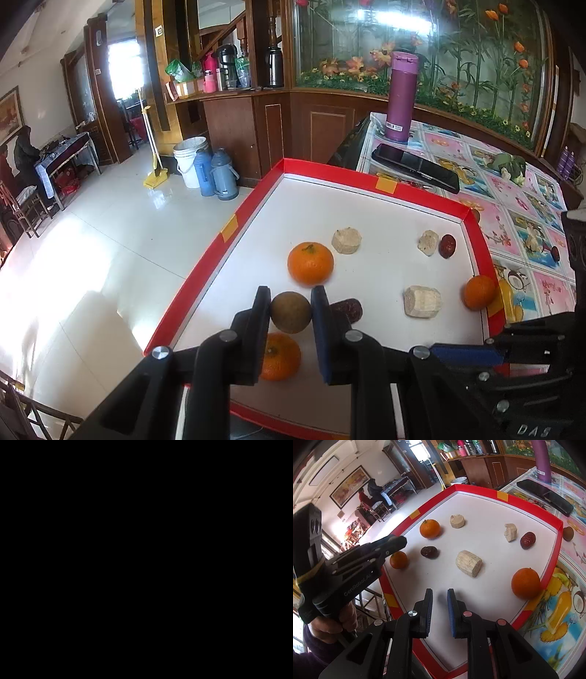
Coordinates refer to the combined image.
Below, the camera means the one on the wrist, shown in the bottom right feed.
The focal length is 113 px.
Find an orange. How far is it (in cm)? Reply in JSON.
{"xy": [525, 583], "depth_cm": 8.1}
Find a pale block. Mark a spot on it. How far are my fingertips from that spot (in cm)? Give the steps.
Where the fingertips would meet: at (439, 593), depth ~ 12.9 cm
Pale block: at (468, 563), depth ~ 12.0 cm
Forward = object depth - fingertip depth = 12.0 - 12.9 = -0.9 cm
Right of the fingertips ~ 3.2 cm
Down from the fingertips ~ -3.6 cm
Distance = sqrt(forward**2 + right**2 + down**2) = sqrt((-0.9)**2 + 3.2**2 + (-3.6)**2) = 4.9 cm
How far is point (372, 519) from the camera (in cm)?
327.3
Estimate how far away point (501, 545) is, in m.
0.139
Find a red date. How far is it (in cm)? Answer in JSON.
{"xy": [528, 540], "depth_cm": 11.1}
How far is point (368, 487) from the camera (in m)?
2.458
